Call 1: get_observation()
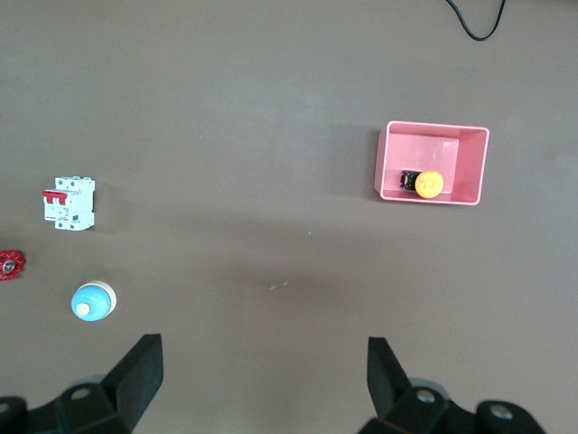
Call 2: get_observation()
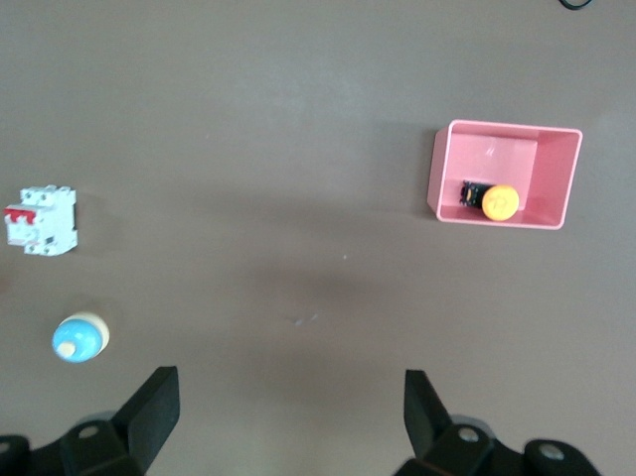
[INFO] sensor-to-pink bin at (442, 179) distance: 16 inches
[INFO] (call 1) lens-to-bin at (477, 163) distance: 20 inches
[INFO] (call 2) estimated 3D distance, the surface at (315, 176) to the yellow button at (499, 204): 8 inches
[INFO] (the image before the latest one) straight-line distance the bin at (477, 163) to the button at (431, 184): 3 inches
